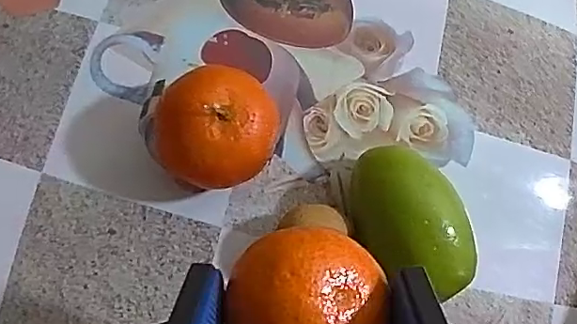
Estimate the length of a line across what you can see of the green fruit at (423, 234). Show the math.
True span: about 5.4 cm
Endpoints: (359, 158), (466, 286)
Span in pixels = sqrt((466 - 359)^2 + (286 - 158)^2) = 167 px
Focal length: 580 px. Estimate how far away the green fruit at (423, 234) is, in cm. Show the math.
Depth = focal length * true span / span in pixels = 580 * 5.4 / 167 = 18.8 cm
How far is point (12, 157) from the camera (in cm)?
18.4
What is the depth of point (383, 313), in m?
0.113
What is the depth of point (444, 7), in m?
0.233
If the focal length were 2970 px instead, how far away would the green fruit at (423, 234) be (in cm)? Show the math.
Depth = focal length * true span / span in pixels = 2970 * 5.4 / 167 = 96.0 cm
